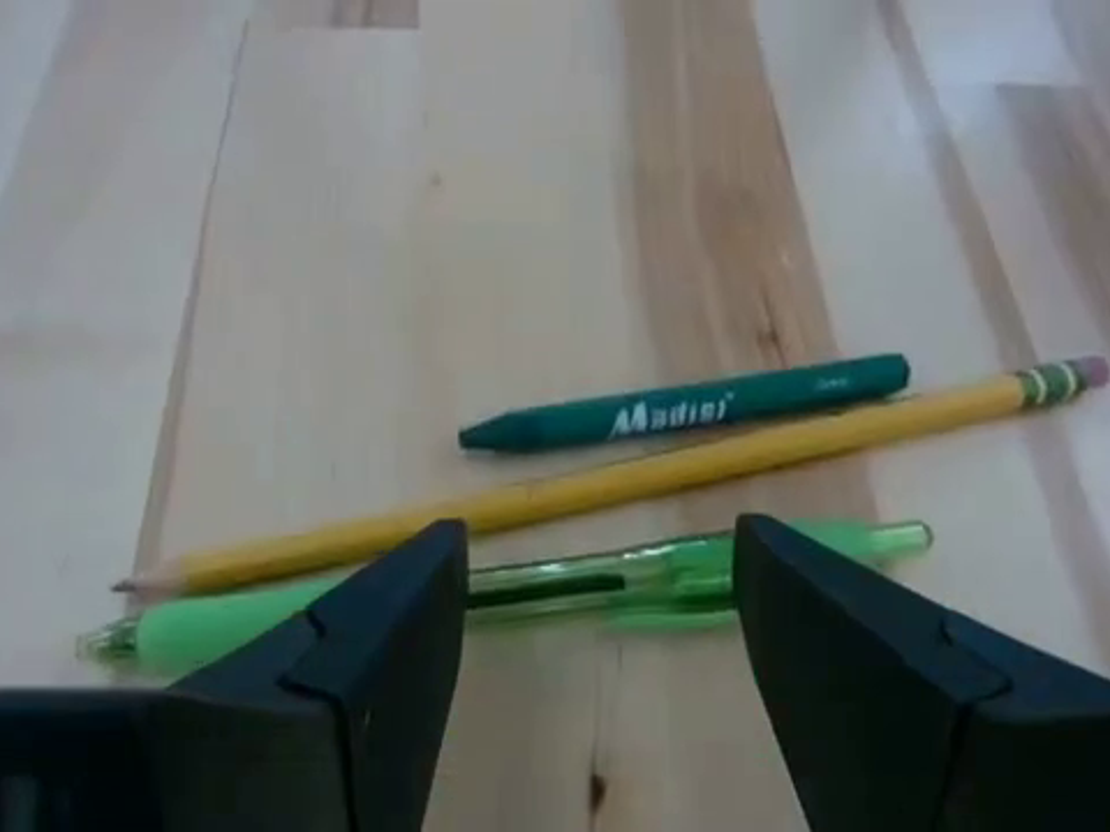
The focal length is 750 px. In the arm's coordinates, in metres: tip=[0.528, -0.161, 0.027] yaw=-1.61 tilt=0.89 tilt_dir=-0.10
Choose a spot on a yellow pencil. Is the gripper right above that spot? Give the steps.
Yellow pencil: pixel (523, 504)
Going straight down, the gripper lands at: (588, 597)
Offset right in the image ≈ -0.011 m
Offset up in the image ≈ 0.017 m
Image right, in the arm's axes = (cos(yaw), sin(yaw)) = (cos(-1.61), sin(-1.61)) = (-0.039, -0.999)
Image up, in the arm's axes = (-sin(yaw), cos(yaw)) = (0.999, -0.039)
Move = offset right · image right + offset up · image up = -0.011 · (-0.039, -0.999) + 0.017 · (0.999, -0.039) = (0.017, 0.010) m
Goal = tip + move = (0.528, -0.161) + (0.017, 0.010) = (0.545, -0.151) m
Distance to move = √(0.017² + 0.010²) = 0.01972 m
Lined up (within 0.02 m)? 0.01972 < 0.02, so yes
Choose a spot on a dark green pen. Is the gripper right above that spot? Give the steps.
Dark green pen: pixel (796, 391)
Going straight down, the gripper lands at: (588, 597)
Offset right in the image ≈ 0.042 m
Offset up in the image ≈ 0.040 m
Image right, in the arm's axes = (cos(yaw), sin(yaw)) = (cos(-1.61), sin(-1.61)) = (-0.039, -0.999)
Image up, in the arm's axes = (-sin(yaw), cos(yaw)) = (0.999, -0.039)
Move = offset right · image right + offset up · image up = 0.042 · (-0.039, -0.999) + 0.040 · (0.999, -0.039) = (0.038, -0.044) m
Goal = tip + move = (0.528, -0.161) + (0.038, -0.044) = (0.566, -0.205) m
Distance to move = √(0.038² + (-0.044)²) = 0.058 m
Lined up (within 0.02 m)? 0.058 ≥ 0.02, so no
